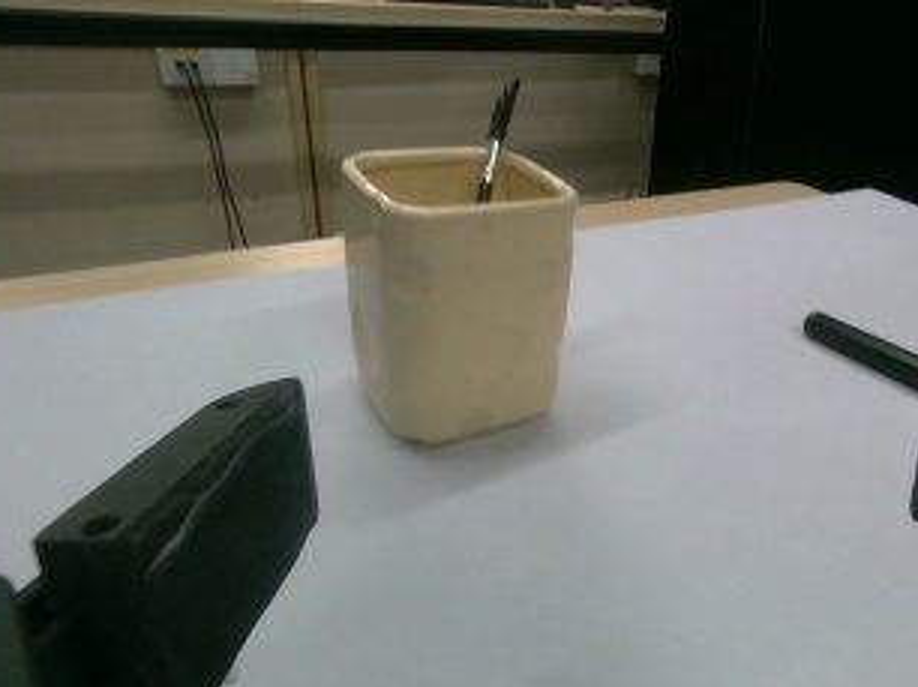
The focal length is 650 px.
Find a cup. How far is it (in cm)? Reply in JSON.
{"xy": [457, 262], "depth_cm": 23.8}
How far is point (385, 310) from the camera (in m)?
0.25
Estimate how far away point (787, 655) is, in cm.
21.3
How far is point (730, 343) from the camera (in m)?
0.39
